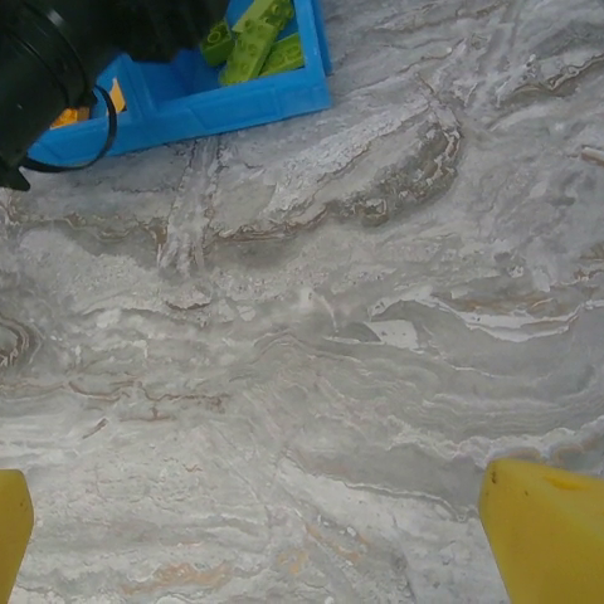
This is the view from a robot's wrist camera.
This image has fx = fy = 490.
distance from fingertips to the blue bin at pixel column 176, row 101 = 14.9 inches
